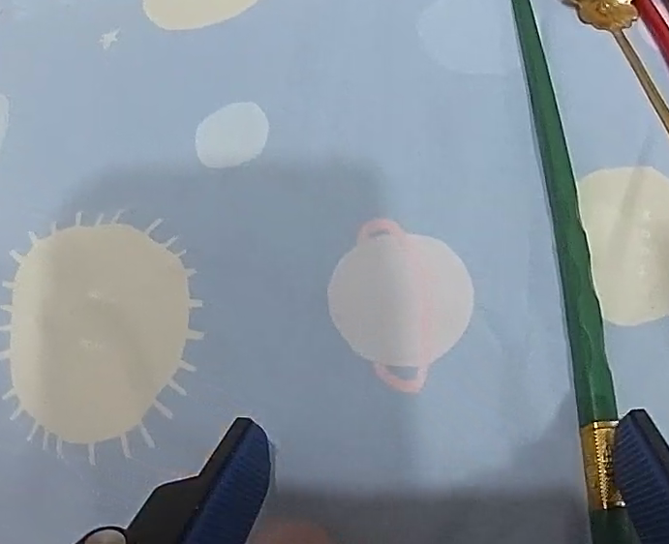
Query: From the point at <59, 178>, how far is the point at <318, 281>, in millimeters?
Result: 97
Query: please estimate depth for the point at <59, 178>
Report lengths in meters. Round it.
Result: 0.18
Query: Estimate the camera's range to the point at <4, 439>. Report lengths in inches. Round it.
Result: 6
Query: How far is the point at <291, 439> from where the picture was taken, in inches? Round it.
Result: 5
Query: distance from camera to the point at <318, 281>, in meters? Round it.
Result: 0.15
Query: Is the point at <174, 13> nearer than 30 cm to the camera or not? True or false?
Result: true
